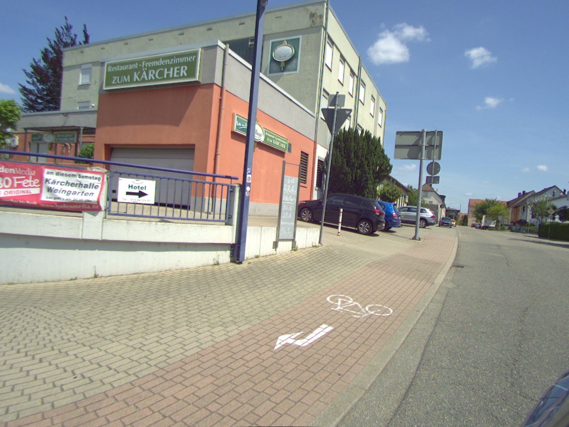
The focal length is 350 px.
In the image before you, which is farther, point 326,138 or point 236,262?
point 326,138

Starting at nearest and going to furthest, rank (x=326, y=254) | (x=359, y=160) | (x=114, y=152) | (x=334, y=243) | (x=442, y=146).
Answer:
(x=326, y=254) → (x=334, y=243) → (x=114, y=152) → (x=442, y=146) → (x=359, y=160)

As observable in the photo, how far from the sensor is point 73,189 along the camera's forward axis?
580 cm

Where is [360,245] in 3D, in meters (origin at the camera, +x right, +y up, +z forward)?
(2.27, -0.92, 10.58)

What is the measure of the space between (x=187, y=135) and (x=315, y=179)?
30.9 ft

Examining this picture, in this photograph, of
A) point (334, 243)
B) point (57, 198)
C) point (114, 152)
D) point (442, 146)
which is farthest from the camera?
point (442, 146)

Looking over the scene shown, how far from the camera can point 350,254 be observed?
8637 mm

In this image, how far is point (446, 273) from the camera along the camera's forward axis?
830 cm

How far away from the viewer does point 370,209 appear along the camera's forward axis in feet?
46.7

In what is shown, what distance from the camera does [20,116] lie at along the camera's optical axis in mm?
25372

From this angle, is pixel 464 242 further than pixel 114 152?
Yes

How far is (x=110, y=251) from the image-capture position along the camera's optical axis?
609cm

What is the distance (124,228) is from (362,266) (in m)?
4.80

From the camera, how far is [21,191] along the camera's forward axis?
5.77 m

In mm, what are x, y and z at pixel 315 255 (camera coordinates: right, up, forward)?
(707, -920, 8032)

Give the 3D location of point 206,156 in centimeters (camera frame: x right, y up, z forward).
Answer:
(-248, 173, 1116)

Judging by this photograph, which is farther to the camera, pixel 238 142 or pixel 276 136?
pixel 276 136

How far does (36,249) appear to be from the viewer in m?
5.82

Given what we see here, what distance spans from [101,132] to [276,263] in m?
9.99

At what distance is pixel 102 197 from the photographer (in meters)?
5.95

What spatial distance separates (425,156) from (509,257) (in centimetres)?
559

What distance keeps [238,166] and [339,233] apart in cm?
427

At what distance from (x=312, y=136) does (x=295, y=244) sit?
1138 cm
